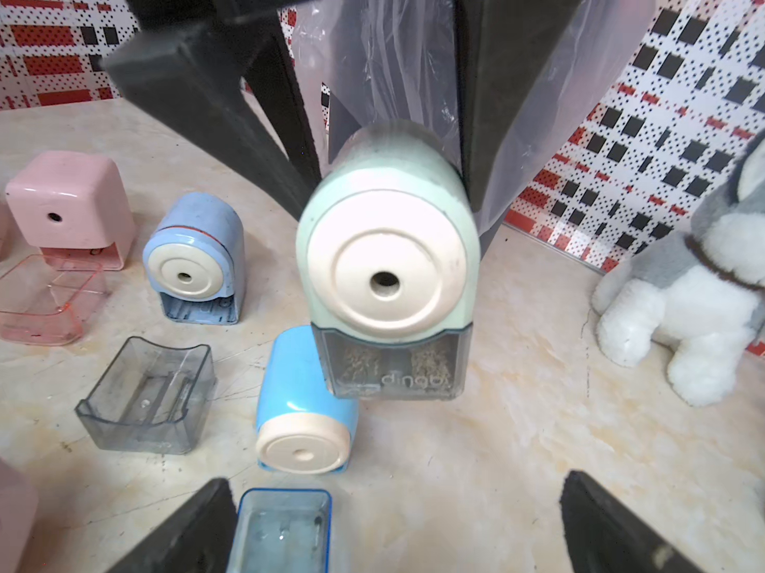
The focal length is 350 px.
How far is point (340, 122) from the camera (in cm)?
28.0
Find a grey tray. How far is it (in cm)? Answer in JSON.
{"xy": [150, 395], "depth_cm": 24.8}
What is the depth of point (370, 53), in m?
0.226
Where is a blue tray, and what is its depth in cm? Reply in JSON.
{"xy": [277, 553], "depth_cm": 20.2}
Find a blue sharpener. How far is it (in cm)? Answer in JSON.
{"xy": [305, 414], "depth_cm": 17.7}
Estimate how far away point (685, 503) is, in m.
0.288
